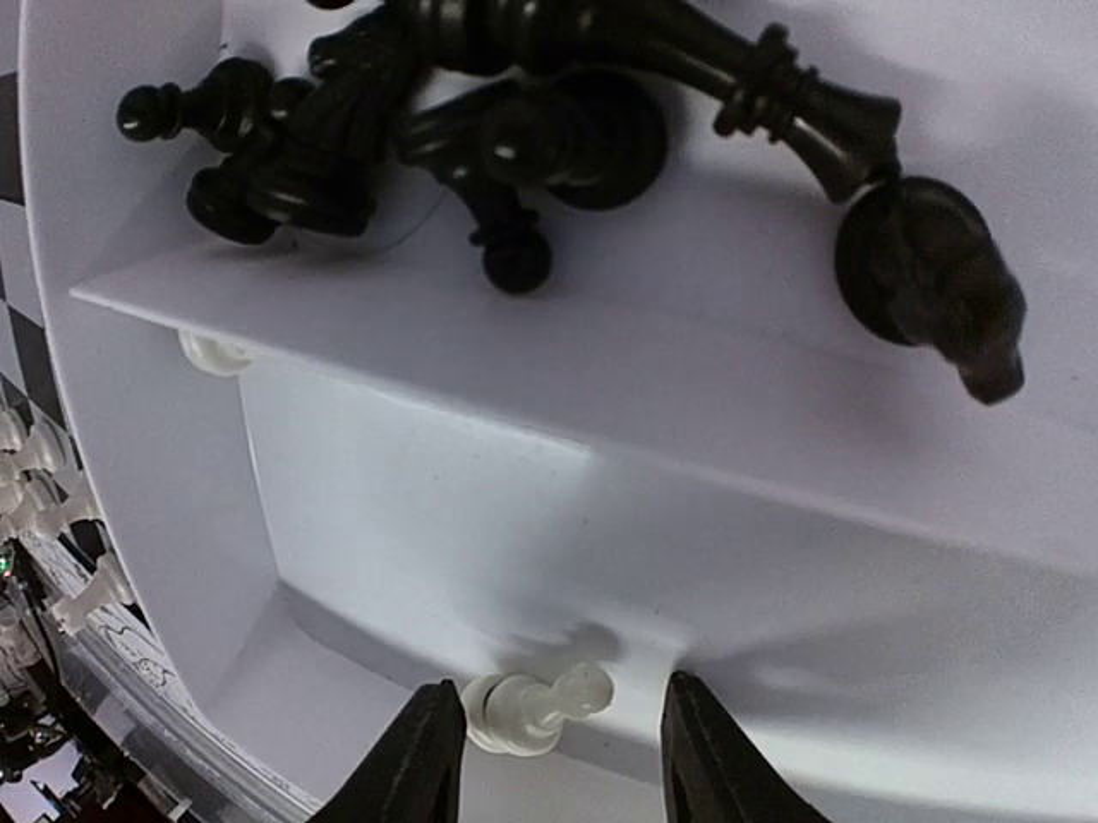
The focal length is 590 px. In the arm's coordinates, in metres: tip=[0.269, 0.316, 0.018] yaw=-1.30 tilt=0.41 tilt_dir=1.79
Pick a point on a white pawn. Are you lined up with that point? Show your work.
White pawn: pixel (517, 712)
Where the gripper would land: (560, 707)
Offset right in the picture ≈ -0.007 m
Offset up in the picture ≈ -0.002 m
Picture right, in the arm's axes = (cos(yaw), sin(yaw)) = (cos(-1.30), sin(-1.30)) = (0.267, -0.964)
Picture up, in the arm's axes = (-sin(yaw), cos(yaw)) = (0.964, 0.267)
Move = offset right × picture right + offset up × picture up = -0.007 × (0.267, -0.964) + (-0.002) × (0.964, 0.267) = (-0.004, 0.006) m
Goal = tip + move = (0.269, 0.316) + (-0.004, 0.006) = (0.265, 0.322) m
Length of the move = √((-0.004)² + 0.006²) = 0.007 m
Lined up (within 0.02 m)? 0.007 < 0.02, so yes
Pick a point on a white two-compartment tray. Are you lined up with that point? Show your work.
White two-compartment tray: pixel (321, 492)
Where the gripper would land: (560, 707)
Offset right in the picture ≈ -0.051 m
Offset up in the picture ≈ 0.029 m
Picture right, in the arm's axes = (cos(yaw), sin(yaw)) = (cos(-1.30), sin(-1.30)) = (0.267, -0.964)
Picture up, in the arm's axes = (-sin(yaw), cos(yaw)) = (0.964, 0.267)
Move = offset right × picture right + offset up × picture up = -0.051 × (0.267, -0.964) + 0.029 × (0.964, 0.267) = (0.014, 0.057) m
Goal = tip + move = (0.269, 0.316) + (0.014, 0.057) = (0.283, 0.373) m
Length of the move = √(0.014² + 0.057²) = 0.059 m
Lined up (within 0.02 m)? 0.059 ≥ 0.02, so no
